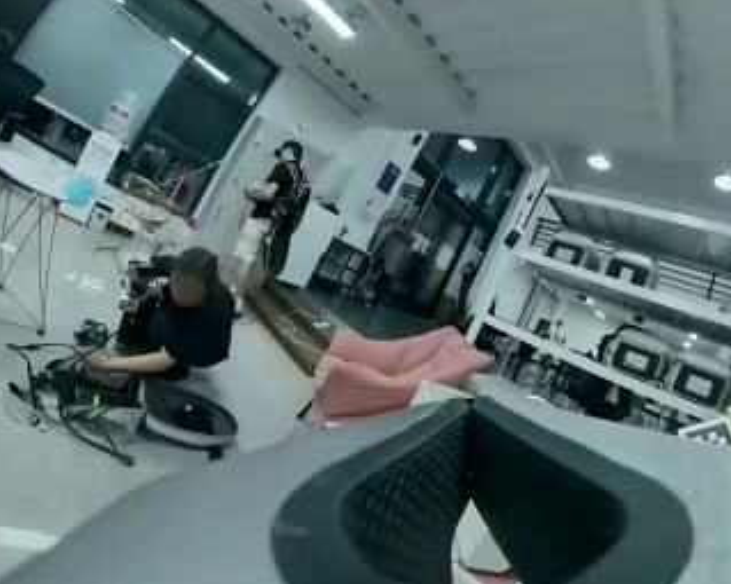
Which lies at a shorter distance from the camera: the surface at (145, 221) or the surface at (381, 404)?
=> the surface at (381, 404)
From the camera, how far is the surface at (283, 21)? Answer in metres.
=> ~3.48 m
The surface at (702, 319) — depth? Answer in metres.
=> ~1.16 m
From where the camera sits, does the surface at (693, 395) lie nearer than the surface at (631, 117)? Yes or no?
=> yes
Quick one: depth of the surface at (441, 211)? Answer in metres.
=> ~6.17 m
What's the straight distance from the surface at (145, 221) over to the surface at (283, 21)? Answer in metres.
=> ~2.75 m
